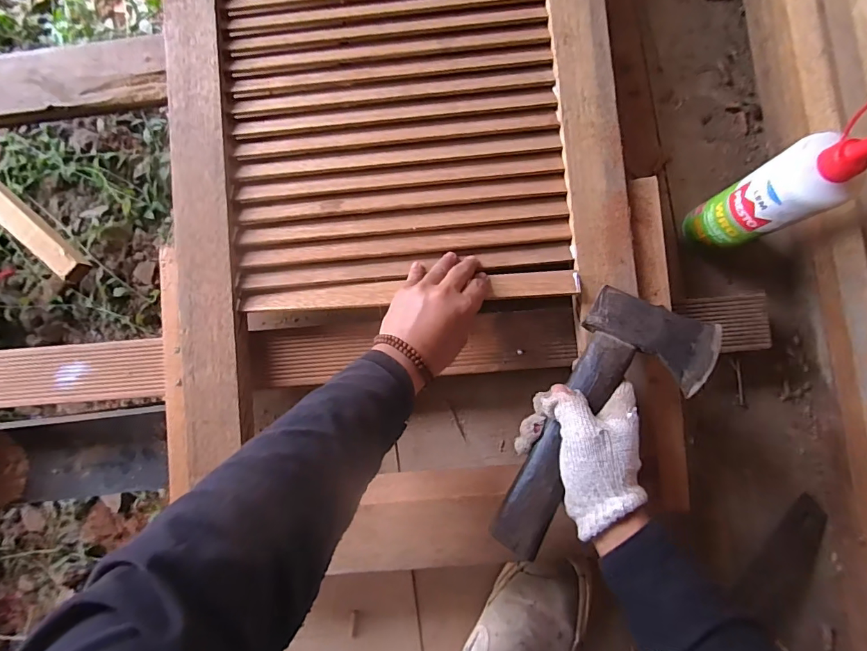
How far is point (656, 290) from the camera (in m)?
0.466
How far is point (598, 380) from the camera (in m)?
0.395
